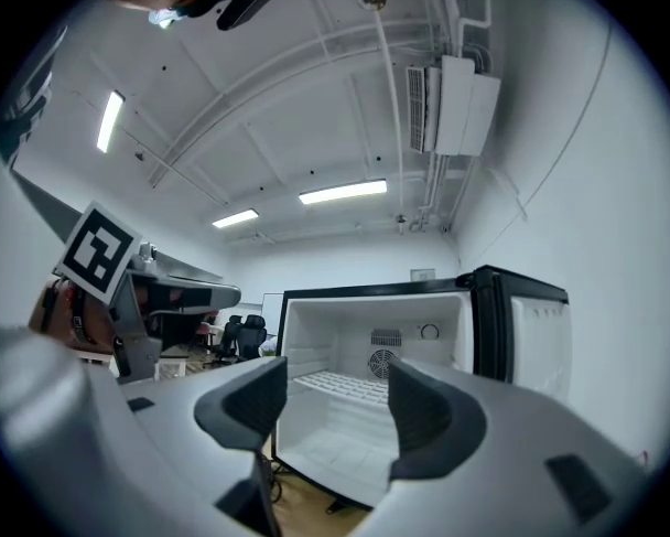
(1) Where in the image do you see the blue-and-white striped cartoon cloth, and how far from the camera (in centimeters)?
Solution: No blue-and-white striped cartoon cloth visible.
(2) I want to know how far the surface at (246, 322) is from the camera. Give it in centimeters. Leave out the unit.
Solution: 227
(3) What is the depth value of the fridge at (359, 336)? Give it in centimeters. Leave out the unit.
Solution: 48
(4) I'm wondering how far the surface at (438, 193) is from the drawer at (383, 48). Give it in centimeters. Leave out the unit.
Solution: Not visible.
